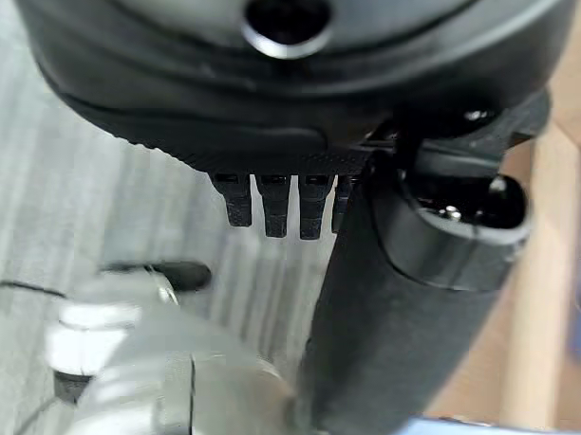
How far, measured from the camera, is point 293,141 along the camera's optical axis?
0.063 m

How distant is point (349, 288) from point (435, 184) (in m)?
0.029

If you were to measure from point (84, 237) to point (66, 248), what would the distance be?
1.25 inches

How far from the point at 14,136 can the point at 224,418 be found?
62.3cm

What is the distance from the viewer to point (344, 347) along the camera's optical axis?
6.9 centimetres

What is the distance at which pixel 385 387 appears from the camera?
0.069m

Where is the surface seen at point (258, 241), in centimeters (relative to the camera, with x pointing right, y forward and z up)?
(-7.2, 66.7, -5.5)

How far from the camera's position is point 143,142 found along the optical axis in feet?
0.226

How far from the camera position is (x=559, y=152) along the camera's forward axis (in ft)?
1.329

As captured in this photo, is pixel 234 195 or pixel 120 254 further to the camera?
pixel 120 254

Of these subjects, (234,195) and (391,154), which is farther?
(234,195)

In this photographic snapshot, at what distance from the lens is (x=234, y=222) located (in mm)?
185

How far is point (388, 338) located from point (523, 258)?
1.407 ft

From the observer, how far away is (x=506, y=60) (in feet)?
0.149

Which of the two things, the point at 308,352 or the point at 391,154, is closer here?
the point at 391,154

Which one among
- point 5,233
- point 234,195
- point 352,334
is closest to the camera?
point 352,334

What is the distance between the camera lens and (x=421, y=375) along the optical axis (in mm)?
67

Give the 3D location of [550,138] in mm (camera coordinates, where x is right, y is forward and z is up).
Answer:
(364, 398, 110)

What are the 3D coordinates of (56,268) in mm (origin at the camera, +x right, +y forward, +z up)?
(-409, 523, -90)

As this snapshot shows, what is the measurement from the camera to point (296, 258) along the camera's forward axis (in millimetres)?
706

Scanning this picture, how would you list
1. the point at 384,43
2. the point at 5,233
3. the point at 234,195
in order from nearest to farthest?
the point at 384,43, the point at 234,195, the point at 5,233

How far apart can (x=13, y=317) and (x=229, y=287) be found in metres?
0.361

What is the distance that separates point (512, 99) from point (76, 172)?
2.119ft
